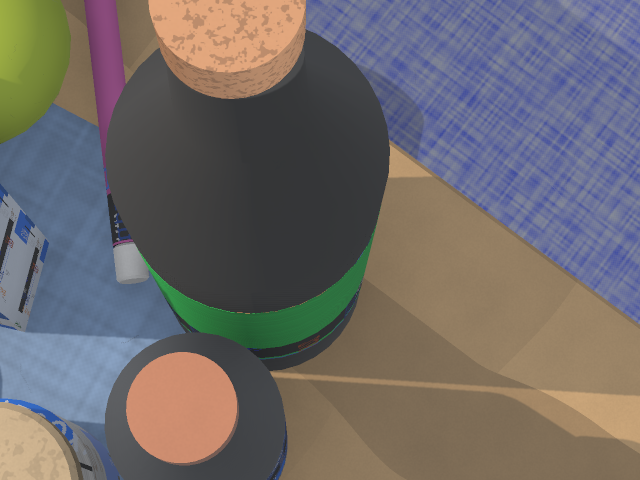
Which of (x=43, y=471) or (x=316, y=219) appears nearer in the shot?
(x=316, y=219)

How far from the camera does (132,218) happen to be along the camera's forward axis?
1.253 feet

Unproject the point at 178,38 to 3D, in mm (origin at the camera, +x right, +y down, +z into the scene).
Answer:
(-27, -38, 277)

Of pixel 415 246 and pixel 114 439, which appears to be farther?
pixel 415 246

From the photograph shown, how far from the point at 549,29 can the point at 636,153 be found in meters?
0.137

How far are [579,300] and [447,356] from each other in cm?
5.7

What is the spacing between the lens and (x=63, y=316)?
1.870 feet

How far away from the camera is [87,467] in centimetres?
47.7

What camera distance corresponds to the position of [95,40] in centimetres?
58.0

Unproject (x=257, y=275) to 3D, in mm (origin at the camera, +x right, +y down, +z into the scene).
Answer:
(-16, 9, 378)

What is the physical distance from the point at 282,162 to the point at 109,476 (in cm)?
21.5

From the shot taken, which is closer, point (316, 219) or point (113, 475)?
point (316, 219)

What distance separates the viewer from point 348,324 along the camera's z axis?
1.874 feet

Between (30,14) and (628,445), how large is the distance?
276 mm

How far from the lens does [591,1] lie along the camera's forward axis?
1337 millimetres

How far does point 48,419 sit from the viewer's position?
479mm

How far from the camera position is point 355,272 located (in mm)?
444
